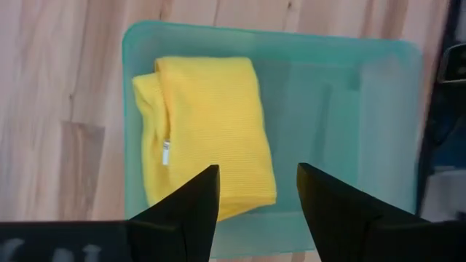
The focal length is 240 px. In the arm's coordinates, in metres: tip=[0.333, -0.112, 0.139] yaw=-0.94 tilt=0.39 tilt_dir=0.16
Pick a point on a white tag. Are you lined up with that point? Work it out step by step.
White tag: at (165, 142)
Going straight down, the gripper lands at: (227, 155)
Error right in the picture ≈ -0.051 m
Error up in the picture ≈ 0.011 m
Picture right, in the arm's axes = (cos(yaw), sin(yaw)) = (cos(-0.94), sin(-0.94)) = (0.590, -0.808)
Picture up, in the arm's axes = (-sin(yaw), cos(yaw)) = (0.808, 0.590)
Move = error right × picture right + error up × picture up = -0.051 × (0.590, -0.808) + 0.011 × (0.808, 0.590) = (-0.021, 0.048) m
Target = tip + move = (0.333, -0.112) + (-0.021, 0.048) = (0.312, -0.064) m
Length of the move = √((-0.021)² + 0.048²) = 0.052 m
Lined up (within 0.02 m)? 0.052 ≥ 0.02, so no
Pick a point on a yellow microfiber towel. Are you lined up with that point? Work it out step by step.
Yellow microfiber towel: at (198, 100)
Going straight down, the gripper lands at: (227, 155)
Error right in the picture ≈ -0.025 m
Error up in the picture ≈ 0.045 m
Picture right, in the arm's axes = (cos(yaw), sin(yaw)) = (cos(-0.94), sin(-0.94)) = (0.590, -0.808)
Picture up, in the arm's axes = (-sin(yaw), cos(yaw)) = (0.808, 0.590)
Move = error right × picture right + error up × picture up = -0.025 × (0.590, -0.808) + 0.045 × (0.808, 0.590) = (0.022, 0.047) m
Target = tip + move = (0.333, -0.112) + (0.022, 0.047) = (0.355, -0.065) m
Length of the move = √(0.022² + 0.047²) = 0.052 m
Lined up (within 0.02 m)? 0.052 ≥ 0.02, so no
